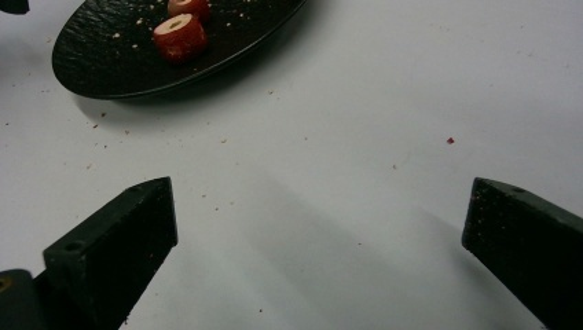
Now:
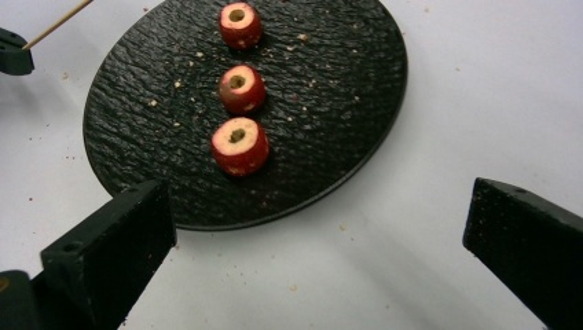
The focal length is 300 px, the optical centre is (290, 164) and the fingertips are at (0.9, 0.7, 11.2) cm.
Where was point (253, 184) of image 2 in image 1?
[190, 65]
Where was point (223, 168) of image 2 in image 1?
[163, 52]
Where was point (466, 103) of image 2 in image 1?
out of view
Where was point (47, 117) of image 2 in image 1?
[28, 68]
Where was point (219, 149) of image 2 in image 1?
[158, 33]
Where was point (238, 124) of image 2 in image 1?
[177, 18]
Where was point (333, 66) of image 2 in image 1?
out of view
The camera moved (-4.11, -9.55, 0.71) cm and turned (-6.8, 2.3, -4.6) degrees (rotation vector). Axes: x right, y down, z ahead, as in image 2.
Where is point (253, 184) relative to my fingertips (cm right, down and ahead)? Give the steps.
In image 1: (190, 65)
Lens distortion: small
Corrected for the turn = (190, 65) rotated by (6.8, -2.3, 4.6) degrees = (181, 13)
Disparity in y = 13 - 184 = -171 px
Pixels from centre = 13 - 164 = -151 px
Depth = (focal length · move down - pixels from centre · move ahead) / disparity = (300 · (-9.55) - (-151) · 0.71) / (-171) = (-2865 - (-107.21)) / (-171) = -2757.79 / (-171) = 16.1 cm
Right of the camera = (x - centre x) · depth / focal length = (253 - 290) · 16.1 / 300 = -2.0 cm
Down from the camera = (y - centre y) · depth / focal length = (184 - 164) · 16.1 / 300 = 1.1 cm
Offset = (right, down, depth) - fingertips = (-2.0, 1.1, 16.1) - (0.9, 0.7, 11.2) = (-2.9, 0.4, 4.9) cm
Would the fingertips close on that exact spot? no
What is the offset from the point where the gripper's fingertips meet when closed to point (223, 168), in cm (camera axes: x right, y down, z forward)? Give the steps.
In image 1: (163, 52)
Lens distortion: small
Corrected for the turn = (163, 52) rotated by (6.8, -2.3, 4.6) degrees = (152, -5)
Disparity in y = -5 - 168 = -173 px
Pixels from centre = -5 - 164 = -169 px
Depth = (focal length · move down - pixels from centre · move ahead) / disparity = (300 · (-9.55) - (-169) · 0.71) / (-173) = (-2865 - (-119.99)) / (-173) = -2745.01 / (-173) = 15.9 cm
Right of the camera = (x - centre x) · depth / focal length = (223 - 290) · 15.9 / 300 = -3.6 cm
Down from the camera = (y - centre y) · depth / focal length = (168 - 164) · 15.9 / 300 = 0.2 cm
Offset = (right, down, depth) - fingertips = (-3.6, 0.2, 15.9) - (0.9, 0.7, 11.2) = (-4.5, -0.5, 4.7) cm
Would the fingertips close on that exact spot? no
